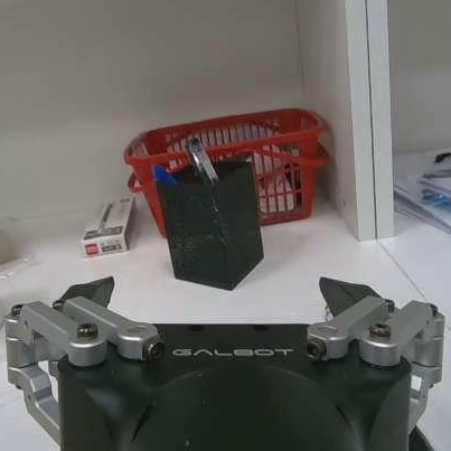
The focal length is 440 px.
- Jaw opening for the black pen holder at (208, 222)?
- I'd estimate 9.4 cm.
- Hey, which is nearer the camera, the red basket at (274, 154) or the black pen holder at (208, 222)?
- The black pen holder is nearer.
